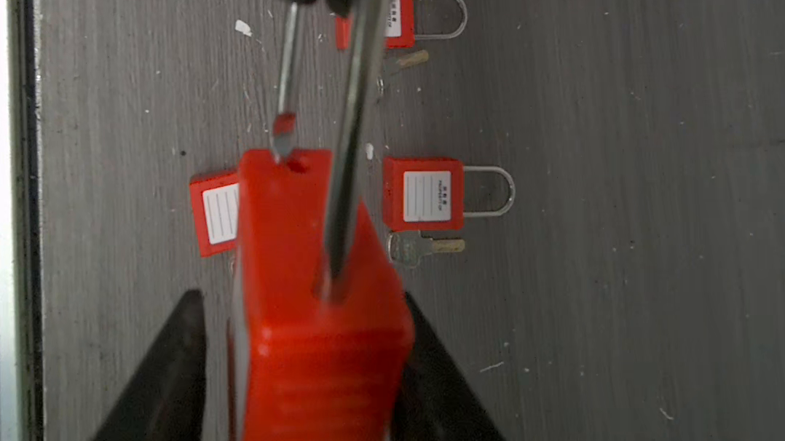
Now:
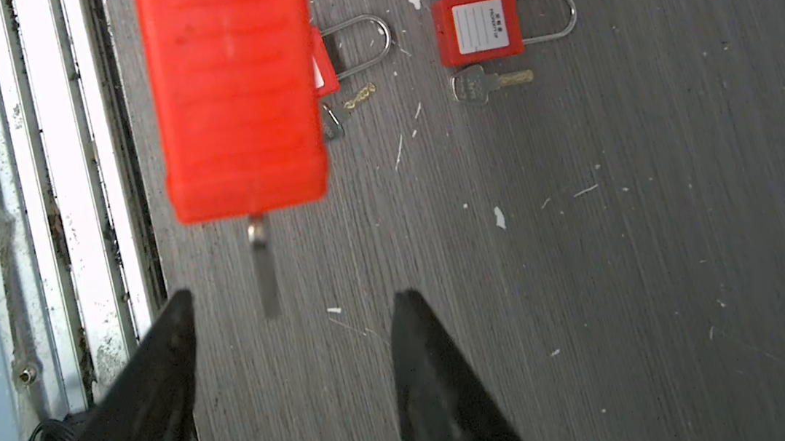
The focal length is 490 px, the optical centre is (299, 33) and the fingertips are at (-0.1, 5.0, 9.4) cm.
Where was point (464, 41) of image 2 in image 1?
[409, 208]
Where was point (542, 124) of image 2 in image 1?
[464, 295]
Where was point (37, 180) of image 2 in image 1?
out of view
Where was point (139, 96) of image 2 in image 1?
[58, 201]
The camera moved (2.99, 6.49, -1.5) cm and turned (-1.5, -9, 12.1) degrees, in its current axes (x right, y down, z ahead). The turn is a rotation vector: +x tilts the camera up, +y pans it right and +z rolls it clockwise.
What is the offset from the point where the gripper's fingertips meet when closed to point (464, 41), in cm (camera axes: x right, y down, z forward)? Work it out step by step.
Match in image 1: (409, 208)
Lens distortion: small, but non-square pixels can throw off triangulation
Depth: about 29.1 cm
Right of the camera = (x - centre x) * depth / focal length = (464 - 299) * 29.1 / 490 = 9.8 cm
Down from the camera = (y - centre y) * depth / focal length = (41 - 33) * 29.1 / 490 = 0.5 cm
From the fingertips = (right, down, depth) - fingertips = (9.8, 0.5, 29.1) - (-0.1, 5.0, 9.4) = (9.9, -4.5, 19.7) cm
Is that point where the fingertips would close? no
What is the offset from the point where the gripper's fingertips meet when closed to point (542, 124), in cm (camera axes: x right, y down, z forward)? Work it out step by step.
Match in image 1: (464, 295)
Lens distortion: small, but non-square pixels can throw off triangulation
Depth: about 30.9 cm
Right of the camera: about 15.4 cm
Down from the camera: about 5.4 cm
From the fingertips = (right, down, depth) - fingertips = (15.4, 5.4, 30.9) - (-0.1, 5.0, 9.4) = (15.5, 0.4, 21.5) cm
Is that point where the fingertips would close? no
